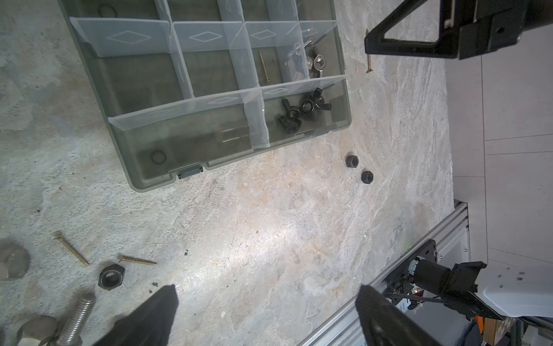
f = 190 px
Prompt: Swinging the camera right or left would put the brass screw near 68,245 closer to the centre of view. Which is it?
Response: left

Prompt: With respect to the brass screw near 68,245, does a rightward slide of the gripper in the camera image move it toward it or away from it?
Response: away from it

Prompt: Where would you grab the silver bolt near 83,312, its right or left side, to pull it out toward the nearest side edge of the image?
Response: left

